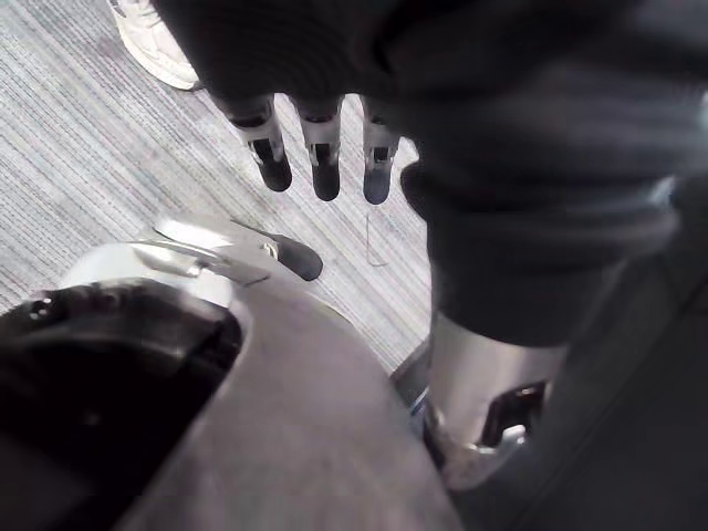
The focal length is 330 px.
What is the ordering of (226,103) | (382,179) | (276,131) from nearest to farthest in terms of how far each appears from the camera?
(226,103) < (276,131) < (382,179)

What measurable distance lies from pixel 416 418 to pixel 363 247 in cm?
51.7

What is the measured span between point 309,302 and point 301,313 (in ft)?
0.038

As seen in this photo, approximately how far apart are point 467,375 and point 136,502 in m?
0.078

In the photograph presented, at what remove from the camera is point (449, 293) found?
7.4 centimetres

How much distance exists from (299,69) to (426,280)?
590mm

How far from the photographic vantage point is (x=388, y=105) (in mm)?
69

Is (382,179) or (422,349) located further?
(422,349)

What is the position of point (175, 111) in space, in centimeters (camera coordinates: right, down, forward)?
(-28.3, -24.5, 50.3)

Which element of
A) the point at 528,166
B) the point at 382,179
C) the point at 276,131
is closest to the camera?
the point at 528,166

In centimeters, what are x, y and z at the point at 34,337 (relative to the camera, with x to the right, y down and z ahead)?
(-9.8, 1.9, 9.9)

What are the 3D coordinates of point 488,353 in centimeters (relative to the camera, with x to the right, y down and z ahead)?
(2.7, 1.7, 7.4)

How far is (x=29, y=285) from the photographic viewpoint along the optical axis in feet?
1.546

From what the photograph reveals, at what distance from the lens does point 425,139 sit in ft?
0.203

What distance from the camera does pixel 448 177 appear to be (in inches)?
2.49

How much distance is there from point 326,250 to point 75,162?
378 mm

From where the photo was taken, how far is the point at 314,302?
0.470 ft

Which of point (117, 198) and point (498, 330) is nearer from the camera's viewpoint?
point (498, 330)

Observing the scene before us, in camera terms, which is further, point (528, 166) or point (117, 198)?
point (117, 198)

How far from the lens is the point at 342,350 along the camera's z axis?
0.364 feet

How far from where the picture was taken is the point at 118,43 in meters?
0.475

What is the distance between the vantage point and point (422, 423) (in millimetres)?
94

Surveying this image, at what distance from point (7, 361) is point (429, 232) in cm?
11.7
